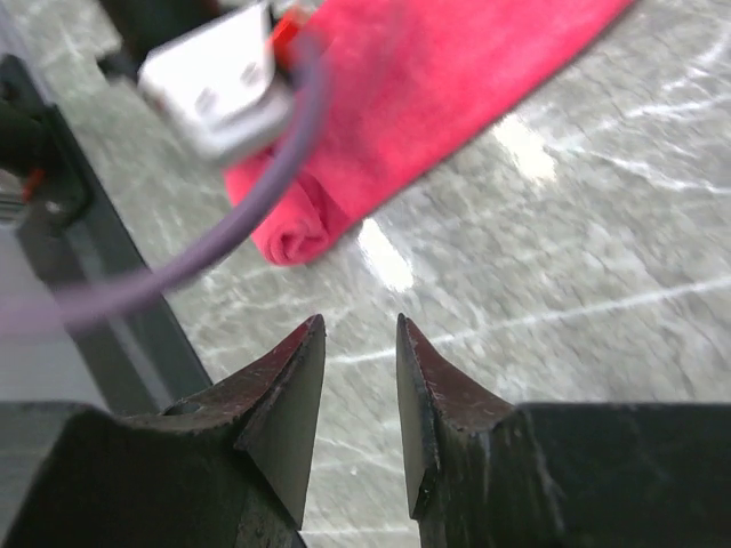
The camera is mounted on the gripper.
(1) What's the left-right separation from the fingertips to the red towel @ (427, 71), in millimetres? Use a full sentence.
Solution: The left/right displacement of the red towel @ (427, 71) relative to the tool tip is 39 mm to the right.
(2) how far away is the red towel @ (427, 71) from the camera in this shot
Report lengths in millimetres. Use a full sentence.
Solution: The camera sees the red towel @ (427, 71) at a depth of 301 mm.
